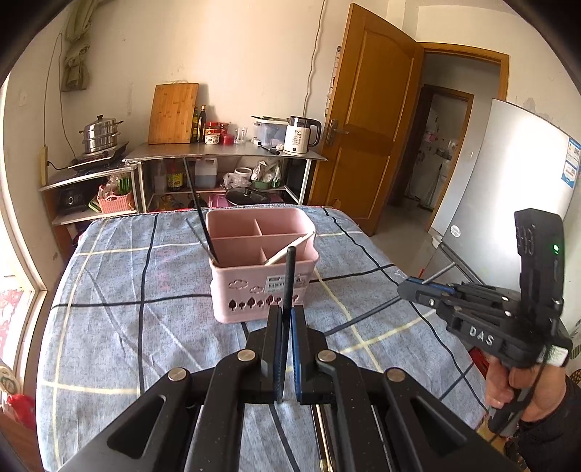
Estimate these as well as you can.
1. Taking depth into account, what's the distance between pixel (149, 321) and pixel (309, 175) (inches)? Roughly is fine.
approx 56 inches
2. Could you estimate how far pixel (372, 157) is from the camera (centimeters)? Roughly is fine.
Roughly 155 centimeters.
